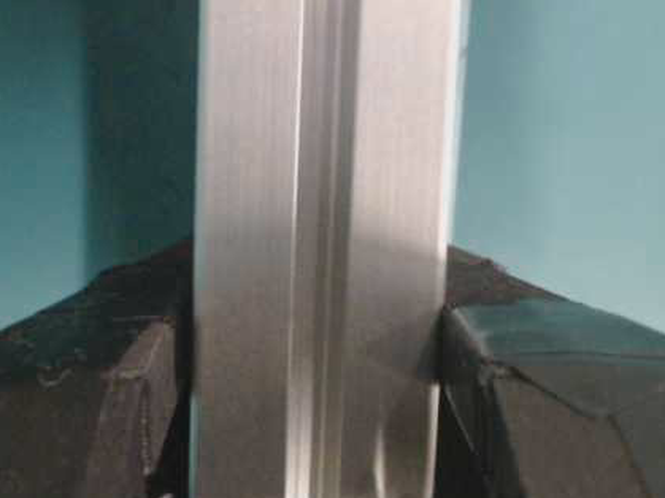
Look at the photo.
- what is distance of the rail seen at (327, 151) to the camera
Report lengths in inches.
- about 4.7 inches
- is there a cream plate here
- no
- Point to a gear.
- I don't see the gear anywhere in the frame.
